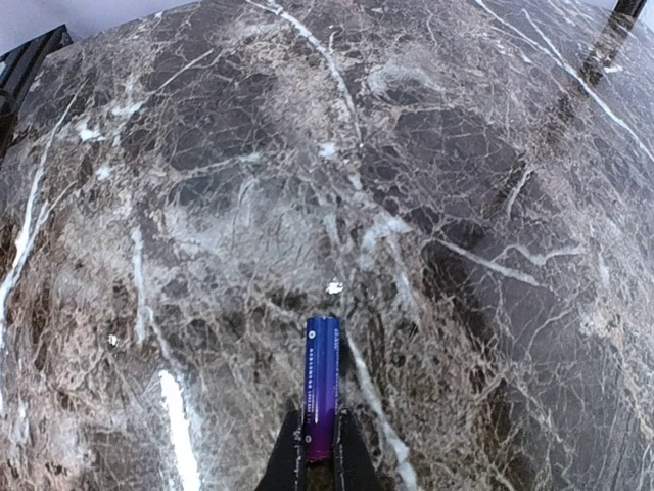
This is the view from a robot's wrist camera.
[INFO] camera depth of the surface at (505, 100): 16.0 cm
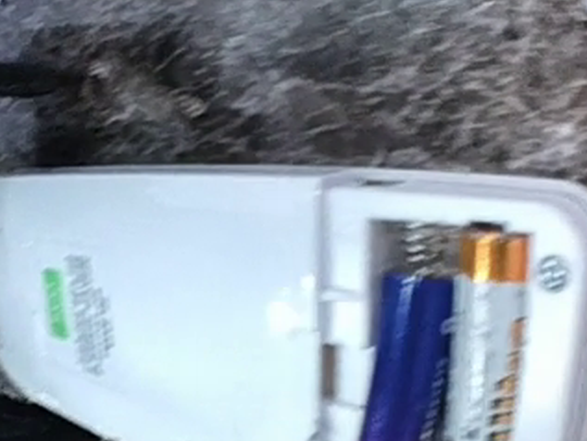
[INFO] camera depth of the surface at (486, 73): 8.2 cm
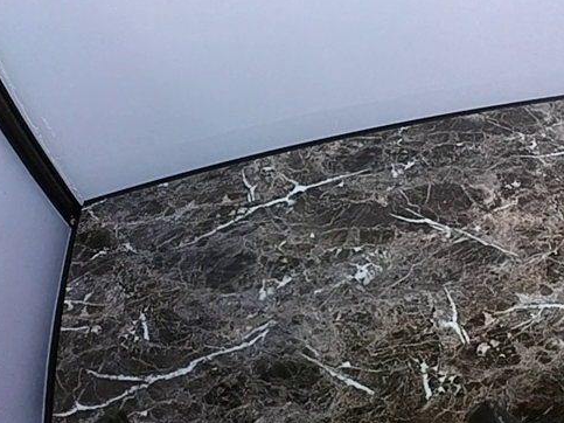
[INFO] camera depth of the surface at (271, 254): 49.0 cm
